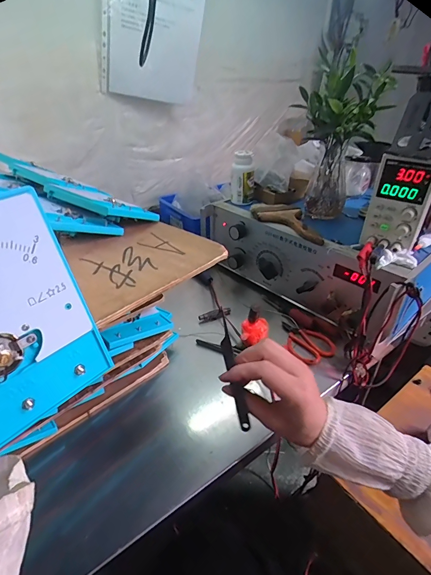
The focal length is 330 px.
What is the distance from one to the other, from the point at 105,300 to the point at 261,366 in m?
0.160

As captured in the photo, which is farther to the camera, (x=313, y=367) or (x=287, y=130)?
(x=287, y=130)

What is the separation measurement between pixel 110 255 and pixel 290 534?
808 mm

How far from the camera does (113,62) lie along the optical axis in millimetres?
747

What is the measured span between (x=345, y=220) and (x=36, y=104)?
699mm

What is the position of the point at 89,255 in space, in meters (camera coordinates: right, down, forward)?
(-0.138, -0.035, 0.362)

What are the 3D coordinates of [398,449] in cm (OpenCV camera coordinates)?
(18.6, 16.5, 33.8)

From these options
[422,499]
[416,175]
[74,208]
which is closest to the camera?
[422,499]

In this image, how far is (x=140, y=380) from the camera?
20.47 inches

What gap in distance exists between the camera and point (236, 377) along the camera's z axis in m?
0.332

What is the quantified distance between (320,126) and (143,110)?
46.3 cm

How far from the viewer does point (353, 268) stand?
21.87 inches

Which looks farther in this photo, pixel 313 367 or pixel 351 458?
pixel 313 367

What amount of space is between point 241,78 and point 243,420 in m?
0.965

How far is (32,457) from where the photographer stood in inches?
17.01

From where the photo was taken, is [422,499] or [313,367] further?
[313,367]

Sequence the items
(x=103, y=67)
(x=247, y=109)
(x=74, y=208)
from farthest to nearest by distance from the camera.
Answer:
(x=247, y=109), (x=103, y=67), (x=74, y=208)

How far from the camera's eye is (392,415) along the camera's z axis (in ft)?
1.976

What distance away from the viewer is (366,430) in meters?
0.346

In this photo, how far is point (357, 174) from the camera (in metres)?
0.752

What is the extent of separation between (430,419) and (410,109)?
0.513 metres

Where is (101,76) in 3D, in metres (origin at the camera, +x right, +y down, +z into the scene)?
(-0.257, -0.474, 0.749)

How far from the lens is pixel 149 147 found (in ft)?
2.965
